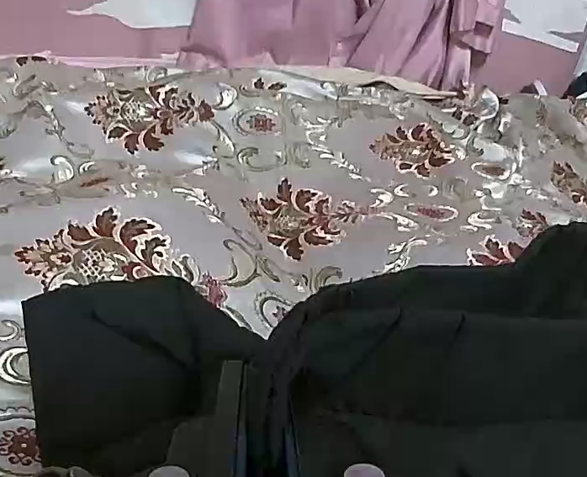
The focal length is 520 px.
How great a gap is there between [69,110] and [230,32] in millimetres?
434

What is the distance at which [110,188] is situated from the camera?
1.815 feet

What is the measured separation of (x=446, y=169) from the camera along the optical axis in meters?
0.793

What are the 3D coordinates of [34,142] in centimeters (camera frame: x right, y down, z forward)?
(-35.7, -13.5, 64.8)

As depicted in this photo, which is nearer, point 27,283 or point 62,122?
point 27,283

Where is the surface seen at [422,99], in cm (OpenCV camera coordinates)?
(27.3, -29.1, 104.2)

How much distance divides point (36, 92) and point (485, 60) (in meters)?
1.017

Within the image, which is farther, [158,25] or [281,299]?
[158,25]

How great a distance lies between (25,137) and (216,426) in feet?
2.279

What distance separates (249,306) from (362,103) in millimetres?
589

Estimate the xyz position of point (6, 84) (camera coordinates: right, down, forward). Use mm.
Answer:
(-463, -254, 724)

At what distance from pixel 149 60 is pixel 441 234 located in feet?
2.458

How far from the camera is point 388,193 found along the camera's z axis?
0.750 m

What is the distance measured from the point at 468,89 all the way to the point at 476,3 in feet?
0.656

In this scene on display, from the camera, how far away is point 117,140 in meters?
0.715

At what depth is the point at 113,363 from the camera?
33.0cm

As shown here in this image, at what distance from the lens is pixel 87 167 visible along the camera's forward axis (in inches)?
25.97

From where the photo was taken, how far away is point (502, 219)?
0.656 meters

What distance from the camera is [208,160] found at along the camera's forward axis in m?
0.717

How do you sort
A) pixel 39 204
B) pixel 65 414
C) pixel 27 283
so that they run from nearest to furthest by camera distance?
pixel 65 414
pixel 27 283
pixel 39 204

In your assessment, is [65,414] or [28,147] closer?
[65,414]

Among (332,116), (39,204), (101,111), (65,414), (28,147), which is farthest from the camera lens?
(332,116)

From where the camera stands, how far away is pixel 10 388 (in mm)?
328
